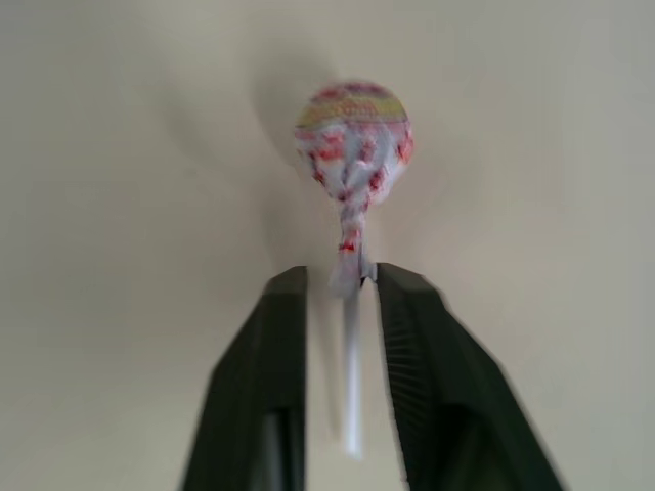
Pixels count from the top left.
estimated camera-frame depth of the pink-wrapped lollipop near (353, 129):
3 inches
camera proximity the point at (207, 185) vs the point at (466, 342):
the point at (466, 342)
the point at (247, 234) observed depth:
4 inches
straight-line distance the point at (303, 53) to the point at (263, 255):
2 inches
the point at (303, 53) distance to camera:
4 inches
